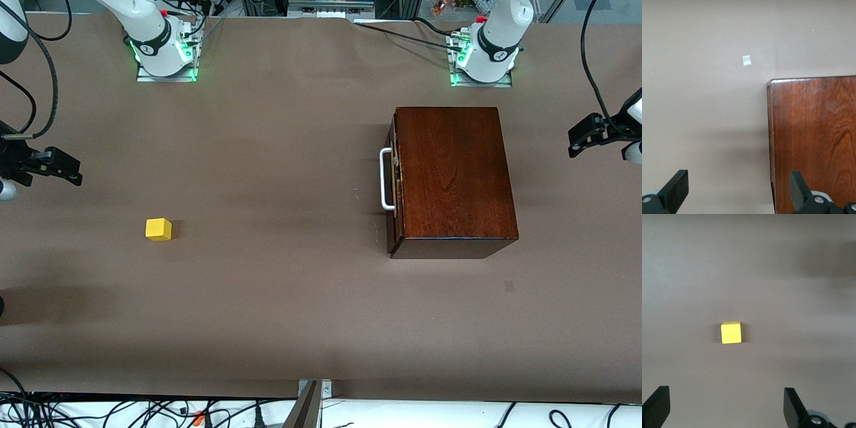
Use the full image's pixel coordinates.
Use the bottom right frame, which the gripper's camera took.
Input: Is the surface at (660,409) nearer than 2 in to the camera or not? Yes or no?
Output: No
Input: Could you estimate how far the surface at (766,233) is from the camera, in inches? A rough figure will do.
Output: 20
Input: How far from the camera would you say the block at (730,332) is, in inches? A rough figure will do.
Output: 20
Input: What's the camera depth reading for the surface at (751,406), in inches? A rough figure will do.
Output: 23
